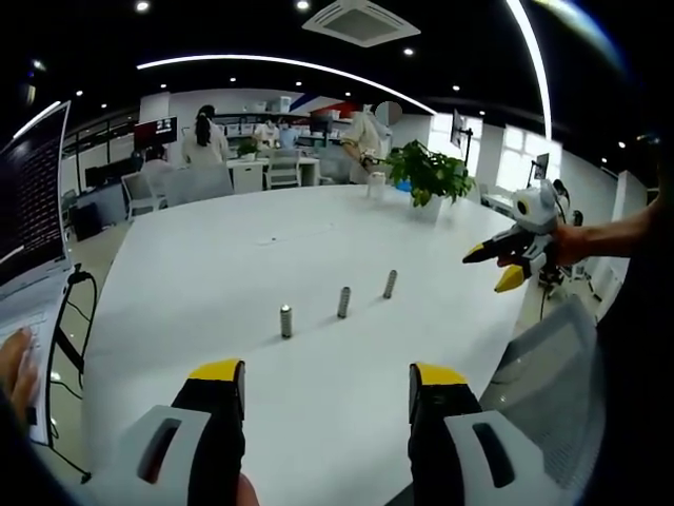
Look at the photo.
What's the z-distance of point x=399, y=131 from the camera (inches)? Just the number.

225.4

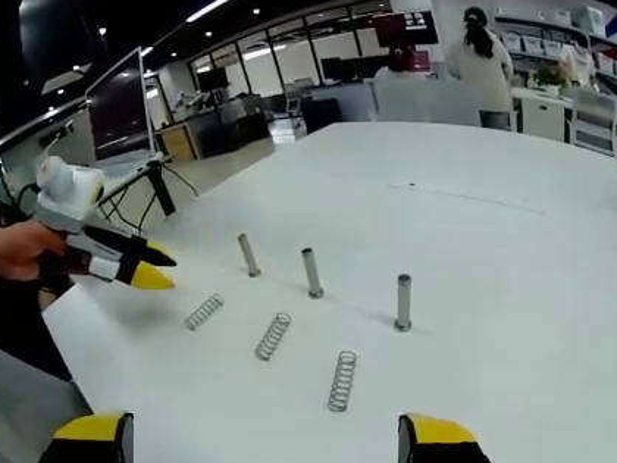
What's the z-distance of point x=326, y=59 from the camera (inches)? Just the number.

193.3

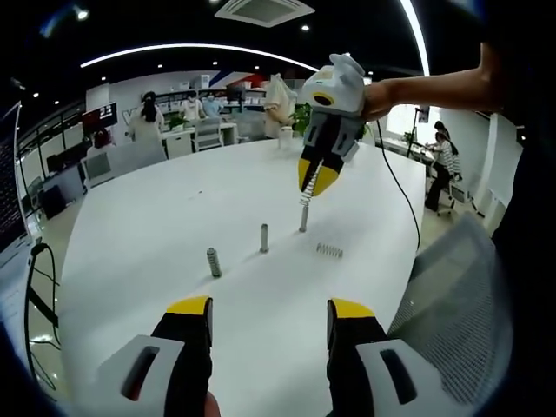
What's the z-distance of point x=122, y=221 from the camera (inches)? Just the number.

15.8

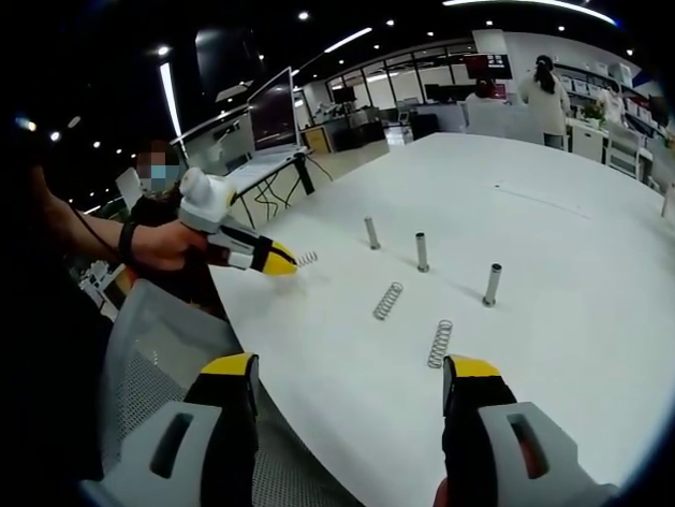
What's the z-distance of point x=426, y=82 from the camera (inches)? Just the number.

163.2

